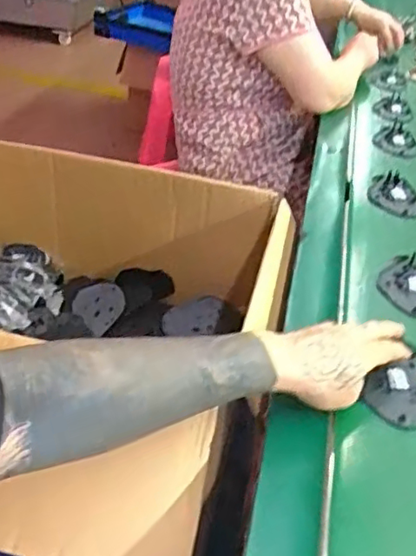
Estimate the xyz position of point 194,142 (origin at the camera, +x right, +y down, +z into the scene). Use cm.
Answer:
(-2.8, -28.5, 124.2)

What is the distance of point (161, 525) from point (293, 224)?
419mm

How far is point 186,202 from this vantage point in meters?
0.889

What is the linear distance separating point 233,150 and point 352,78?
0.277 meters

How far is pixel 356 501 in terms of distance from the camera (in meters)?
0.485

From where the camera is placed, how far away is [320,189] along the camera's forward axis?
2.877 ft

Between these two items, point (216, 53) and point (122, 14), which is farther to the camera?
point (122, 14)

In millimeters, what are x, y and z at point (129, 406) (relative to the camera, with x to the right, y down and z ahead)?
(-53, 87, 407)

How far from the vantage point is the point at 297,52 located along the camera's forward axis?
110.9cm

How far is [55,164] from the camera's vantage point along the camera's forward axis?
0.935 m

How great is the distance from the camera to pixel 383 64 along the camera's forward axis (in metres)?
1.450

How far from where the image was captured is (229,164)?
1257 mm

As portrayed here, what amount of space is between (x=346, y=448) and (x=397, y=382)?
0.106m

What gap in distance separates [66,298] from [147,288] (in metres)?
0.134

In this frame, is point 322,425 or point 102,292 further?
point 102,292

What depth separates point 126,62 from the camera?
2.590 meters

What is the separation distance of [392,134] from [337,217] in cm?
34.4

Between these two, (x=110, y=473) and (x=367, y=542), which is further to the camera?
(x=110, y=473)

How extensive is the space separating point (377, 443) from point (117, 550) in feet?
0.770

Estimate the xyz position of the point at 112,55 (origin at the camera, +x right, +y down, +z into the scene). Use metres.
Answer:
(-0.432, -1.006, 2.633)

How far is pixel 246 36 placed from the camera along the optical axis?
3.591 feet

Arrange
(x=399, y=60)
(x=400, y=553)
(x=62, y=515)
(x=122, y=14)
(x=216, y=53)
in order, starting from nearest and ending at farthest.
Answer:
1. (x=400, y=553)
2. (x=62, y=515)
3. (x=216, y=53)
4. (x=399, y=60)
5. (x=122, y=14)

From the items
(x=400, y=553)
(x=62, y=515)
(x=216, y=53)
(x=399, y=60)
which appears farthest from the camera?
(x=399, y=60)
